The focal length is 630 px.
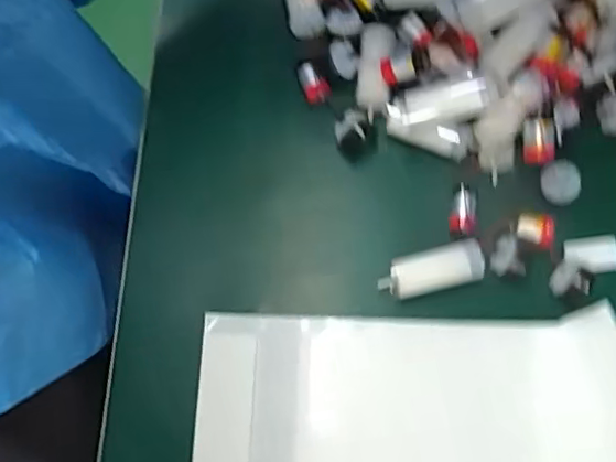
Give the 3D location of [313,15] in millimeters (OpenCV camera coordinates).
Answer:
(4, -130, 387)

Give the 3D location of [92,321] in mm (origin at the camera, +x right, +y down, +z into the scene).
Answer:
(-112, 48, 335)

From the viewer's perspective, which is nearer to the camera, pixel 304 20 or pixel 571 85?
pixel 571 85

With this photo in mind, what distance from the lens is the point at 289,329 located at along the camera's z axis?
0.346 metres

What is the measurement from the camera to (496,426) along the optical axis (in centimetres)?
37.0

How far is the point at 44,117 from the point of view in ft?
0.990

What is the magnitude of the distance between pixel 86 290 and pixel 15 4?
0.143 meters

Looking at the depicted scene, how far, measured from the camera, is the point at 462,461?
1.193 ft

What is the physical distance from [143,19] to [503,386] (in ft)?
1.013

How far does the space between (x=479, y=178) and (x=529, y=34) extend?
84mm

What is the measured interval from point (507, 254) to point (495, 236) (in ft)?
0.044

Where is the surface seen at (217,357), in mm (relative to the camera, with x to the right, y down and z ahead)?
(-48, 69, 343)

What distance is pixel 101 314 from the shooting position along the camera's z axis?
349mm

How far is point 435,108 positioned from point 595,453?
0.713 feet

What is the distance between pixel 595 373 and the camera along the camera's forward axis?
0.368 meters

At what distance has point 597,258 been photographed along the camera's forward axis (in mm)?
349

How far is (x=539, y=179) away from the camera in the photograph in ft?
1.171

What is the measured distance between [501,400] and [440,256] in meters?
0.108

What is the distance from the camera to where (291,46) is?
400 millimetres
